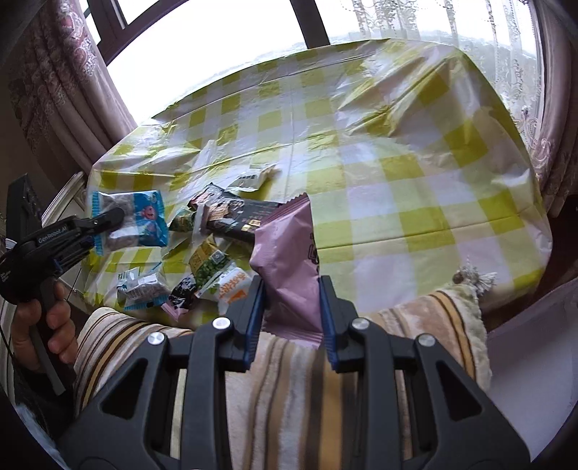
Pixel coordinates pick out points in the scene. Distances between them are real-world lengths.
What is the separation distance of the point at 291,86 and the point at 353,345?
0.556 metres

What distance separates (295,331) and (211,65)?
2.870ft

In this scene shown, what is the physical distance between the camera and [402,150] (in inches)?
11.71

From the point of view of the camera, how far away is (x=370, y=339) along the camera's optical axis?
0.070m

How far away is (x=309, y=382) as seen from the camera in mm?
110

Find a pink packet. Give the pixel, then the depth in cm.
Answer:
(289, 260), 11.3 cm

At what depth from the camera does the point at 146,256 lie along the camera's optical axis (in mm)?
336

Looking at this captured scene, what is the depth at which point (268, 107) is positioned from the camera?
1.565 ft

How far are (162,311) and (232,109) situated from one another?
499mm

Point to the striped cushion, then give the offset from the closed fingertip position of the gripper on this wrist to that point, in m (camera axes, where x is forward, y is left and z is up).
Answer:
(289, 379), offset (-0.012, 0.003, -0.062)

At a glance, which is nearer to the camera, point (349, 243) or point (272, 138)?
point (349, 243)

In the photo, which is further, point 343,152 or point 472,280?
point 343,152

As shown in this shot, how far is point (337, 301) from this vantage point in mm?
95

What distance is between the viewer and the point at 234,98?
52.0 cm

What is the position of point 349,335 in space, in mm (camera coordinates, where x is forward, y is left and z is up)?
(77, -22, -43)

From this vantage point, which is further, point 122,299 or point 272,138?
point 272,138

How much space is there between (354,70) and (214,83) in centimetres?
40.8

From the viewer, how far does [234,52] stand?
59.5 cm

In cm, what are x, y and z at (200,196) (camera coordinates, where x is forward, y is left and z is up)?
(36.7, 16.2, 5.0)
